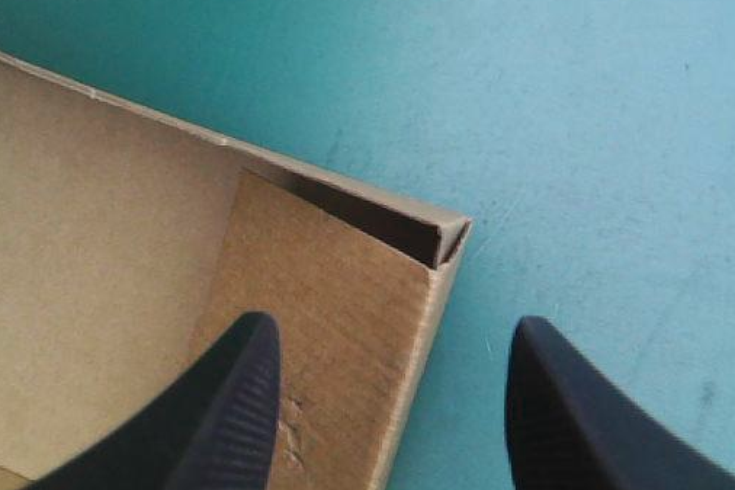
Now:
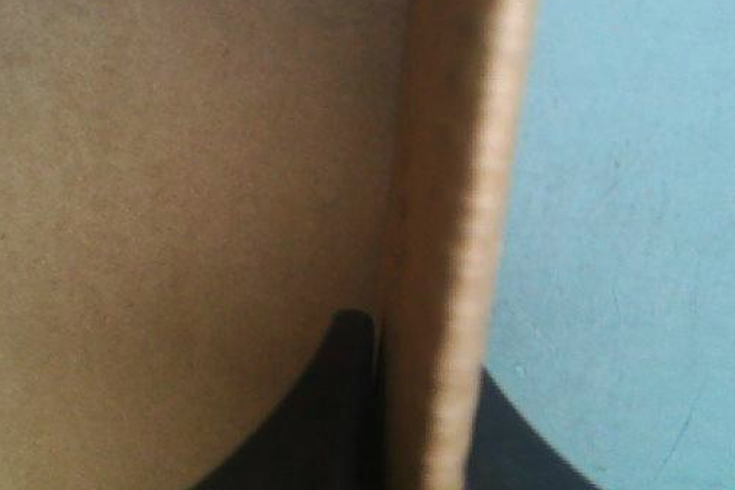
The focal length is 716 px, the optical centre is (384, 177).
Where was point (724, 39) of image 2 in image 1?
[548, 99]
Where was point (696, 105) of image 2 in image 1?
[525, 159]
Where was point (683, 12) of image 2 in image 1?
[511, 77]
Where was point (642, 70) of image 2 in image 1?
[476, 131]
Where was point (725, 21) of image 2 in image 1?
[548, 82]
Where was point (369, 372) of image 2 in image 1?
on the gripper
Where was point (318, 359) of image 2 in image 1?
on the gripper
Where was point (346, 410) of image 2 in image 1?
on the gripper
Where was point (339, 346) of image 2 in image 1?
on the gripper
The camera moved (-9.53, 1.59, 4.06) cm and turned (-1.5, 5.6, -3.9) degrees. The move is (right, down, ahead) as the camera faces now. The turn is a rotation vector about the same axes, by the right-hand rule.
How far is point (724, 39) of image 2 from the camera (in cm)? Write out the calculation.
Same point in image 1: (548, 99)
Lens distortion: small
With the camera's turn undone = (548, 99) rotated by (1.5, -5.6, 3.9) degrees = (482, 90)
Shift in x = 482 - 724 = -242 px
Pixels from centre = 482 - 384 = 98 px
Depth = (focal length * move right - pixels from centre * move ahead) / shift = (716 * (-9.53) - 98 * 4.06) / (-242) = (-6823.48 - 397.88) / (-242) = -7221.36 / (-242) = 29.8 cm
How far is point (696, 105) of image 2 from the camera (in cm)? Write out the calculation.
Same point in image 1: (525, 159)
Lens distortion: small
With the camera's turn undone = (525, 159) rotated by (1.5, -5.6, 3.9) degrees = (455, 148)
Shift in x = 455 - 696 = -241 px
Pixels from centre = 455 - 384 = 71 px
Depth = (focal length * move right - pixels from centre * move ahead) / shift = (716 * (-9.53) - 71 * 4.06) / (-241) = (-6823.48 - 288.26) / (-241) = -7111.74 / (-241) = 29.5 cm
